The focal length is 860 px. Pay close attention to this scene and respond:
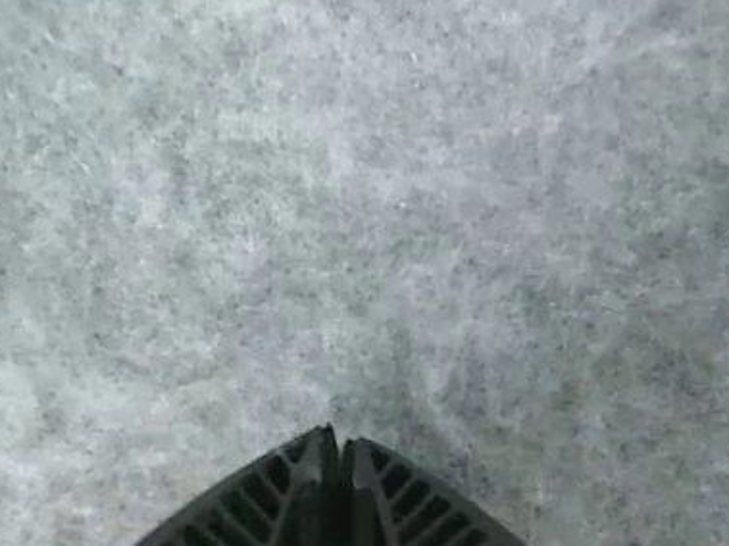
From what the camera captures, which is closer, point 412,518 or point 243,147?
point 412,518

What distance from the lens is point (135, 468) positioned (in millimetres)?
138

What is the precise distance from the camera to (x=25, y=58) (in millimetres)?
150

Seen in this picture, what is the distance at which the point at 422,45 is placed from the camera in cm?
14.6

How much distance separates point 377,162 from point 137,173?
40 mm

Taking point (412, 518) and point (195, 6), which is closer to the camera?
point (412, 518)

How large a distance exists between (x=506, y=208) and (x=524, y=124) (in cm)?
1.4

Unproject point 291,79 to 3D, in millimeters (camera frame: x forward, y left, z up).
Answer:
(147, 12, 32)

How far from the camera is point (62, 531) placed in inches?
5.41

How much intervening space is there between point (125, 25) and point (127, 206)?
0.03 m

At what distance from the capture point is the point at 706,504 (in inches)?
5.20

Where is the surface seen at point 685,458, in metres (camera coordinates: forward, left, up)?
(0.133, -0.051, -0.029)

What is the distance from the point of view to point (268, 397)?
0.454ft

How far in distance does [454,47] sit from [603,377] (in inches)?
2.34

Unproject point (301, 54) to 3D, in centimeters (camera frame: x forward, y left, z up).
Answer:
(14.7, 1.0, 3.6)

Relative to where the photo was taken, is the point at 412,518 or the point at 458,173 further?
the point at 458,173

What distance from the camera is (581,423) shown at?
135 mm

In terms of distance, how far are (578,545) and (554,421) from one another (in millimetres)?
19

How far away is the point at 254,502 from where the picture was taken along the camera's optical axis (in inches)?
4.32

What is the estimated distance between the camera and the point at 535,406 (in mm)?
135

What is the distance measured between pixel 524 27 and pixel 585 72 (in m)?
0.01
